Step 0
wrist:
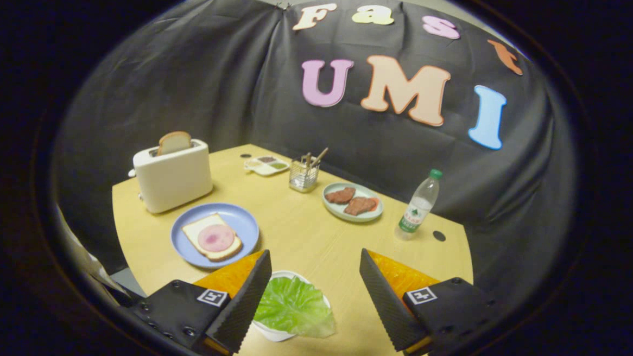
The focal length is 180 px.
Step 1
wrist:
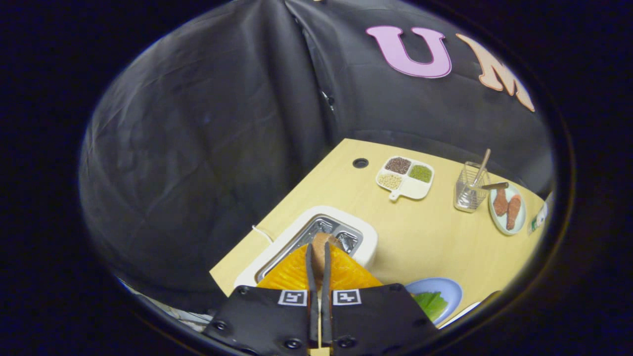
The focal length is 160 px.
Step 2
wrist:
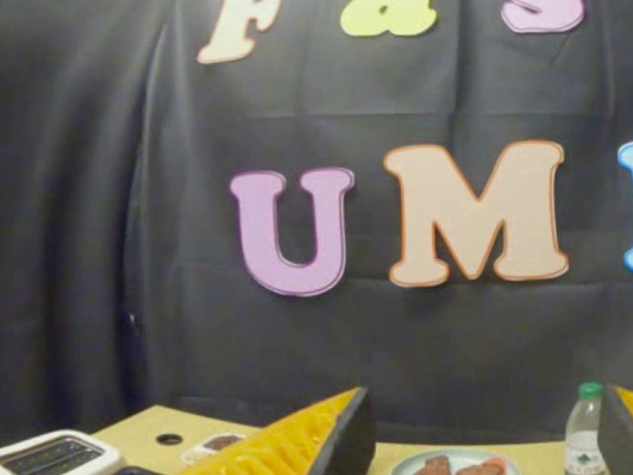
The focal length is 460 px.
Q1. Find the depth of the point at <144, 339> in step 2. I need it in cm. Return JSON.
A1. {"estimate_cm": 115.7}

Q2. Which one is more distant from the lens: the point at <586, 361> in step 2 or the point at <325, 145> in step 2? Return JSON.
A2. {"estimate": "point at <325, 145> in step 2"}

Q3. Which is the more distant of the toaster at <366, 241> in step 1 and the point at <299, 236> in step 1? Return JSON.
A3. {"estimate": "point at <299, 236> in step 1"}

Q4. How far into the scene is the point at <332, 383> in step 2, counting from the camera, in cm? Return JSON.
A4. {"estimate_cm": 98.9}

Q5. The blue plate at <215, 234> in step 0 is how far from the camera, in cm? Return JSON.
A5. {"estimate_cm": 31.2}

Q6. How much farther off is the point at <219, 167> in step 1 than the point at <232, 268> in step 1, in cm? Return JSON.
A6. {"estimate_cm": 11.8}

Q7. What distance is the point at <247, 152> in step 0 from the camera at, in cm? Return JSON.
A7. {"estimate_cm": 87.7}

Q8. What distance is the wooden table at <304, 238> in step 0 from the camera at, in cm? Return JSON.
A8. {"estimate_cm": 40.7}

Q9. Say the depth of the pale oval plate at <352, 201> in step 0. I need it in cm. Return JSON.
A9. {"estimate_cm": 54.8}

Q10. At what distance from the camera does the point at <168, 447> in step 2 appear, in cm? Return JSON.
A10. {"estimate_cm": 77.2}

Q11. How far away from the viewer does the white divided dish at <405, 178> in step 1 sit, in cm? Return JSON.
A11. {"estimate_cm": 41.3}

